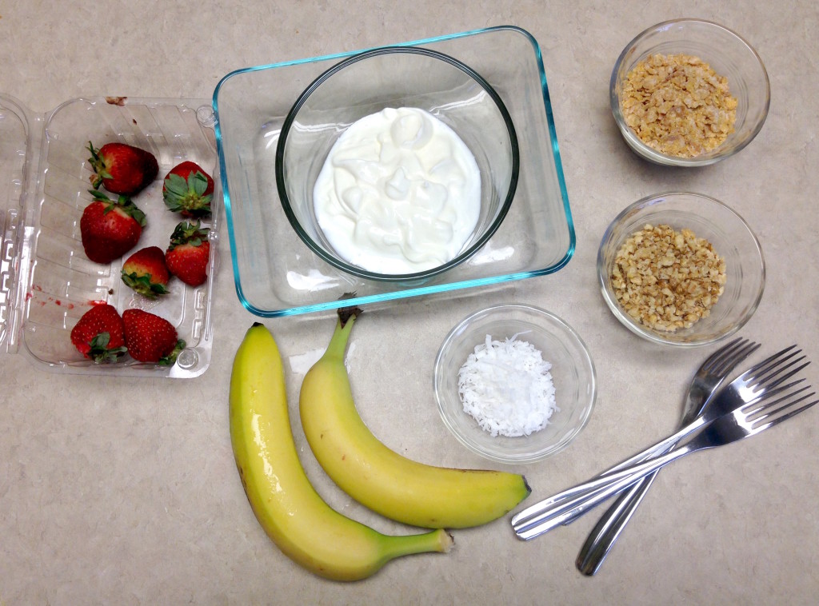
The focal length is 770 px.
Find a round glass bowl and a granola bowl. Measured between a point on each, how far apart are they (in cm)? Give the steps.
Round glass bowl: pixel (379, 94), depth ≈ 45.0 cm
Granola bowl: pixel (681, 269), depth ≈ 44.1 cm
Offset in the image plane ≈ 20.1 cm
Depth offset = 45.0 - 44.1 = 0.9 cm
Straight-line distance = √(offset in the image plane² + depth offset²) = √(20.1² + 0.9²) = 20.1 cm
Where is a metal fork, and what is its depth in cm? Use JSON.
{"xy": [709, 436], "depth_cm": 44.4}
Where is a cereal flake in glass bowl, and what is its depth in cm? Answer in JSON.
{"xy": [688, 93], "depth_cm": 45.3}
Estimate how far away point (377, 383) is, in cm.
46.0
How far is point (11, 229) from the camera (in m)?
0.47
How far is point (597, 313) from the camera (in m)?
0.46
